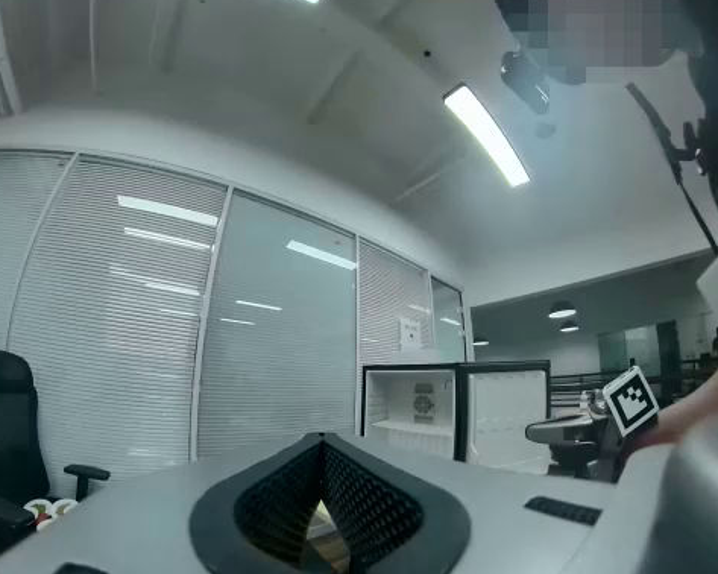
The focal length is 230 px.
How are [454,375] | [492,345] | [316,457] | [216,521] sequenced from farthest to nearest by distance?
[492,345], [454,375], [316,457], [216,521]

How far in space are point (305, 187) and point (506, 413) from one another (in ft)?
6.503

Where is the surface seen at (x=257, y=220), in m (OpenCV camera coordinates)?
(-0.681, -0.473, 1.471)

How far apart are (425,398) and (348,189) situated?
1971 millimetres

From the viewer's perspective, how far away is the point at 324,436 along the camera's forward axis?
0.298ft

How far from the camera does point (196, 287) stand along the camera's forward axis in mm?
1084

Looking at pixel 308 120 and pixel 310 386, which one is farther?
pixel 308 120

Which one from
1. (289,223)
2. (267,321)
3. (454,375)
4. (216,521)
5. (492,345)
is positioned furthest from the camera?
(492,345)

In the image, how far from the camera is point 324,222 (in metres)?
1.855

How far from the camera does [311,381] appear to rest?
139.0 centimetres

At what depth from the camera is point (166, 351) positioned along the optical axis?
88.1 centimetres

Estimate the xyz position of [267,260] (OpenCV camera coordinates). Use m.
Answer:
(-0.592, -0.187, 1.439)

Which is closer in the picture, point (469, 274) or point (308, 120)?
point (308, 120)

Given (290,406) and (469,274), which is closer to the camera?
(290,406)

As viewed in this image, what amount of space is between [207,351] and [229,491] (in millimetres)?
1274

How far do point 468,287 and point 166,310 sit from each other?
350.9 centimetres

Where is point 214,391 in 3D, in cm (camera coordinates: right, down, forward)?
(-75.9, 54.4, 98.2)

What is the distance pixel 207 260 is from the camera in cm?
116.9

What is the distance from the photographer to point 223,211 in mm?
1317

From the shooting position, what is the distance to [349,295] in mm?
1829

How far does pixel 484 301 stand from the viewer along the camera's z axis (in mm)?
3098

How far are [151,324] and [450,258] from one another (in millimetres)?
3374

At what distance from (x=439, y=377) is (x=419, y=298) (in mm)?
1562
